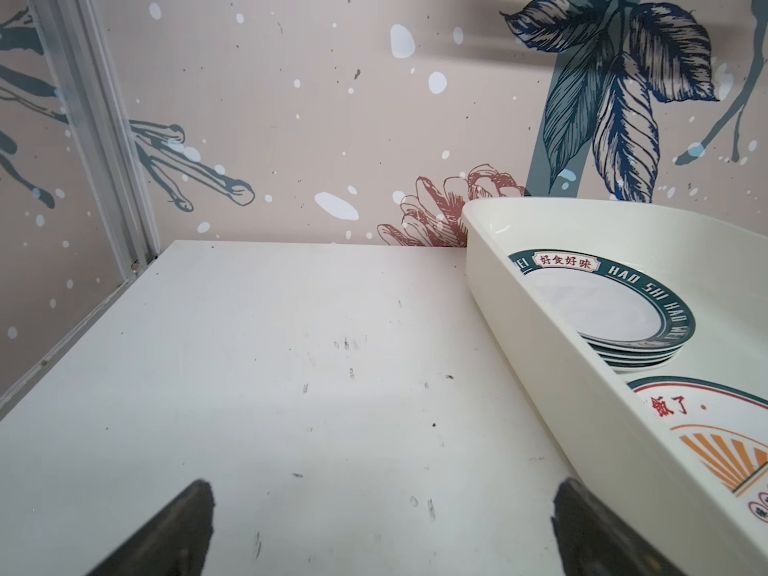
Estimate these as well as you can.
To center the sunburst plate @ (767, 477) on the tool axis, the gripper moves 24.4cm right and 10.5cm down.
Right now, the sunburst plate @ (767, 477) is 27.9cm from the gripper tips.
